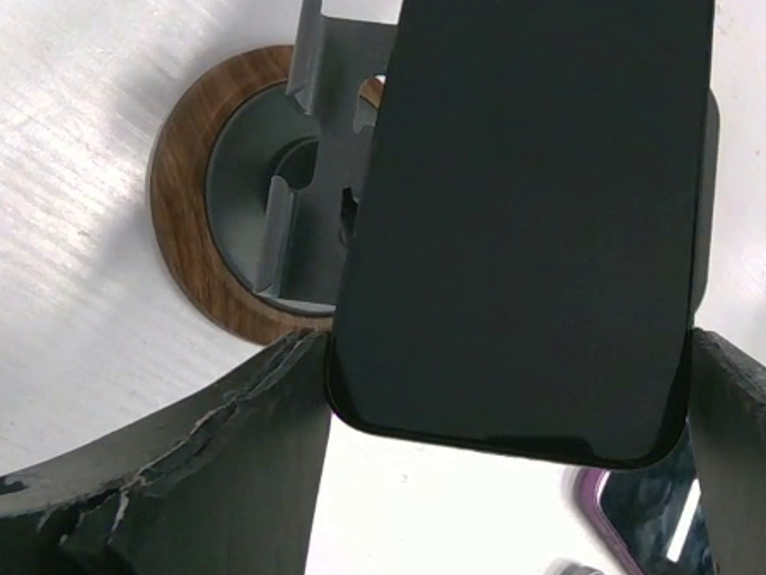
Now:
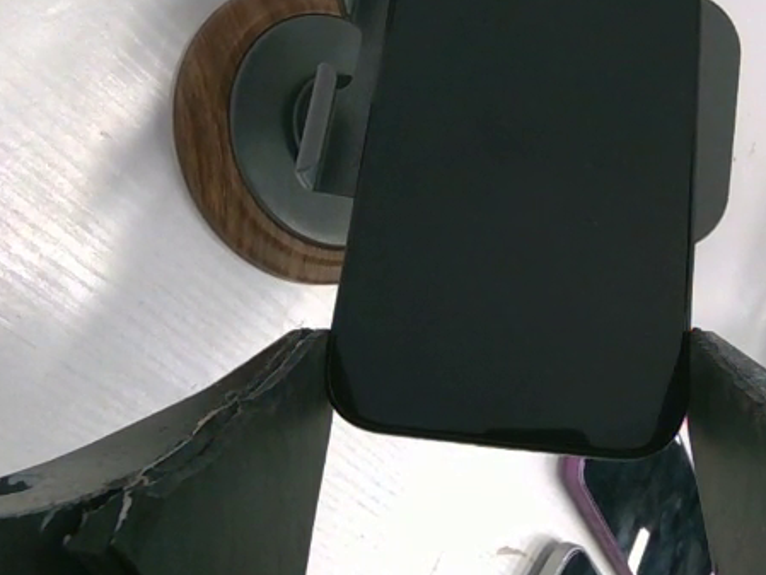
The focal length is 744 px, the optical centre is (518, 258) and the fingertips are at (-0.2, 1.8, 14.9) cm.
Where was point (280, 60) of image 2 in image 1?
[255, 135]
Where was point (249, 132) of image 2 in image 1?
[227, 212]
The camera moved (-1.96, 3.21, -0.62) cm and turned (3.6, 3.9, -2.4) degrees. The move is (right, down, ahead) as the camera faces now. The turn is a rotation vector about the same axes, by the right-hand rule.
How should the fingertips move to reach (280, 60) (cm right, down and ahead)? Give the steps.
Same point in image 1: (255, 135)
Lens distortion: small
Without the rotation = (255, 135) rotated by (-3.6, -3.9, 2.4) degrees = (204, 168)
Disparity in y = 168 - 60 = 108 px
Pixels from centre = 168 - 258 = -90 px
Depth = (focal length * move down - pixels from centre * move ahead) / disparity = (744 * 3.21 - (-90) * (-0.62)) / 108 = (2388.24 - 55.8) / 108 = 2332.44 / 108 = 21.6 cm
Right of the camera = (x - centre x) * depth / focal length = (280 - 518) * 21.6 / 744 = -6.9 cm
Down from the camera = (y - centre y) * depth / focal length = (60 - 258) * 21.6 / 744 = -5.7 cm
Offset = (right, down, depth) - fingertips = (-6.9, -5.7, 21.6) - (-0.2, 1.8, 14.9) = (-6.7, -7.5, 6.7) cm
If I closed now, would that point be between the fingertips? no
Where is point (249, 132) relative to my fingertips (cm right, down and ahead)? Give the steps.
Same point in image 1: (227, 212)
Lens distortion: small
Without the rotation = (227, 212) rotated by (-3.6, -3.9, 2.4) degrees = (169, 245)
Disparity in y = 245 - 132 = 113 px
Pixels from centre = 245 - 258 = -13 px
Depth = (focal length * move down - pixels from centre * move ahead) / disparity = (744 * 3.21 - (-13) * (-0.62)) / 113 = (2388.24 - 8.06) / 113 = 2380.18 / 113 = 21.1 cm
Right of the camera = (x - centre x) * depth / focal length = (249 - 518) * 21.1 / 744 = -7.6 cm
Down from the camera = (y - centre y) * depth / focal length = (132 - 258) * 21.1 / 744 = -3.6 cm
Offset = (right, down, depth) - fingertips = (-7.6, -3.6, 21.1) - (-0.2, 1.8, 14.9) = (-7.4, -5.4, 6.2) cm
If I closed now, would that point be between the fingertips? no
